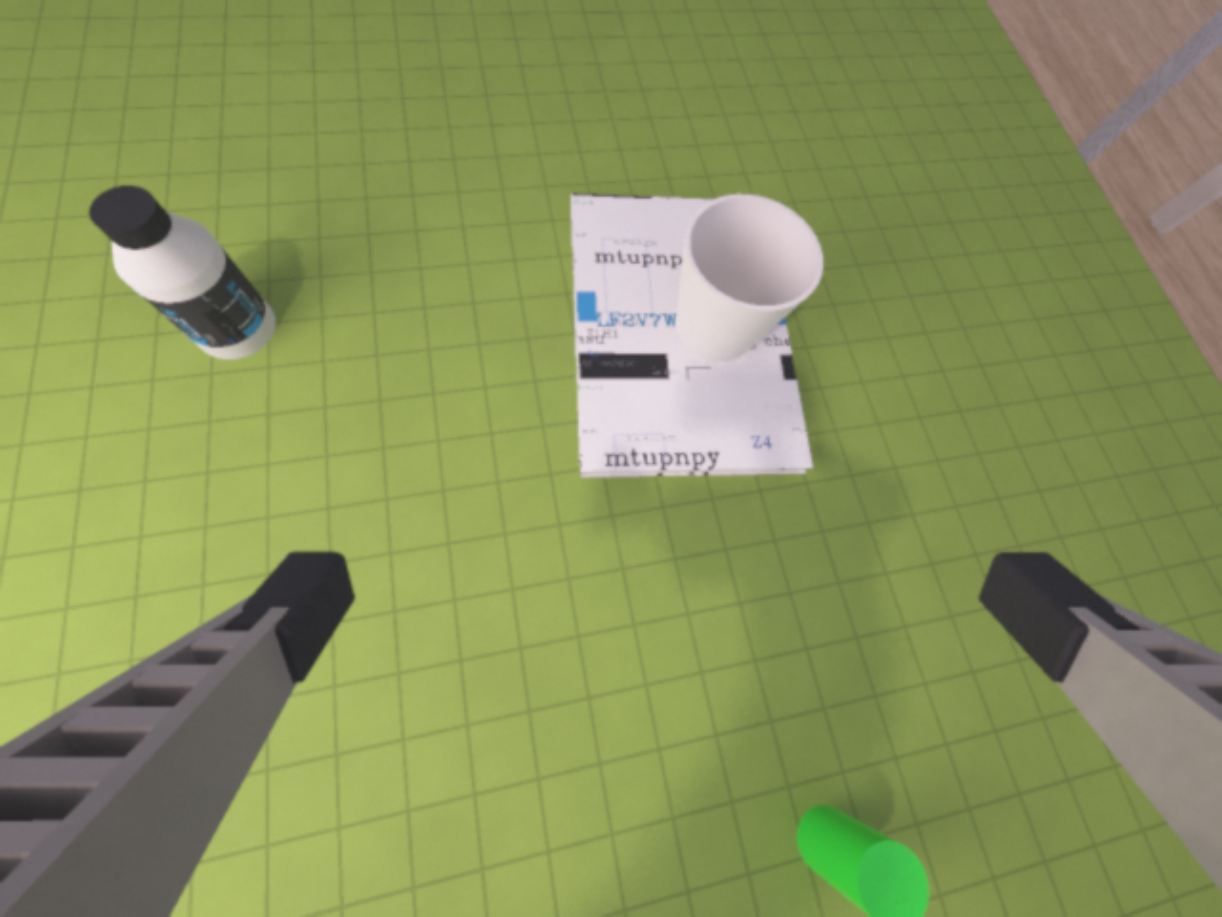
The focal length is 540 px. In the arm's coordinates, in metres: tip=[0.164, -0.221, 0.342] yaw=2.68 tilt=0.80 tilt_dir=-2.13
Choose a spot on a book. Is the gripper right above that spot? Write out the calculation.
Book: pixel (653, 371)
Spot straight below the gripper: (579, 632)
Gap right in the picture: about 0.047 m
Gap up in the picture: about 0.177 m
Picture right, in the arm's axes = (cos(yaw), sin(yaw)) = (cos(2.68), sin(2.68)) = (-0.895, 0.445)
Picture up, in the arm's axes = (-sin(yaw), cos(yaw)) = (-0.445, -0.895)
Move = gap right * picture right + gap up * picture up = 0.047 * (-0.895, 0.445) + 0.177 * (-0.445, -0.895) = (-0.121, -0.138) m
Goal = tip + move = (0.164, -0.221) + (-0.121, -0.138) = (0.043, -0.359) m
Distance to move = sqrt((-0.121)^2 + (-0.138)^2) = 0.184 m
Lined up (within 0.02 m)? 0.184 >= 0.02, so no
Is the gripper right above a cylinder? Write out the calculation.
Cylinder: pixel (863, 864)
Spot straight below the gripper: (579, 632)
Gap right in the picture: about 0.129 m
Gap up in the picture: about -0.103 m
Picture right, in the arm's axes = (cos(yaw), sin(yaw)) = (cos(2.68), sin(2.68)) = (-0.895, 0.445)
Picture up, in the arm's axes = (-sin(yaw), cos(yaw)) = (-0.445, -0.895)
Move = gap right * picture right + gap up * picture up = 0.129 * (-0.895, 0.445) + (-0.103) * (-0.445, -0.895) = (-0.070, 0.150) m
Goal = tip + move = (0.164, -0.221) + (-0.070, 0.150) = (0.094, -0.071) m
Distance to move = sqrt((-0.070)^2 + 0.150^2) = 0.166 m
Lined up (within 0.02 m)? 0.166 >= 0.02, so no
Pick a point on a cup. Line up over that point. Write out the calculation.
Cup: pixel (743, 268)
Spot straight below the gripper: (579, 632)
Gap right in the picture: about 0.109 m
Gap up in the picture: about 0.246 m
Picture right, in the arm's axes = (cos(yaw), sin(yaw)) = (cos(2.68), sin(2.68)) = (-0.895, 0.445)
Picture up, in the arm's axes = (-sin(yaw), cos(yaw)) = (-0.445, -0.895)
Move = gap right * picture right + gap up * picture up = 0.109 * (-0.895, 0.445) + 0.246 * (-0.445, -0.895) = (-0.207, -0.172) m
Goal = tip + move = (0.164, -0.221) + (-0.207, -0.172) = (-0.043, -0.393) m
Distance to move = sqrt((-0.207)^2 + (-0.172)^2) = 0.269 m
Lined up before moving (within 0.02 m)? 0.269 >= 0.02, so no
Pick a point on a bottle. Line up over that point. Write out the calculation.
Bottle: pixel (184, 274)
Spot straight below the gripper: (579, 632)
Gap right in the picture: about -0.226 m
Gap up in the picture: about 0.183 m
Picture right, in the arm's axes = (cos(yaw), sin(yaw)) = (cos(2.68), sin(2.68)) = (-0.895, 0.445)
Picture up, in the arm's axes = (-sin(yaw), cos(yaw)) = (-0.445, -0.895)
Move = gap right * picture right + gap up * picture up = -0.226 * (-0.895, 0.445) + 0.183 * (-0.445, -0.895) = (0.121, -0.264) m
Goal = tip + move = (0.164, -0.221) + (0.121, -0.264) = (0.285, -0.485) m
Distance to move = sqrt(0.121^2 + (-0.264)^2) = 0.290 m
Lined up before moving (within 0.02 m)? 0.290 >= 0.02, so no
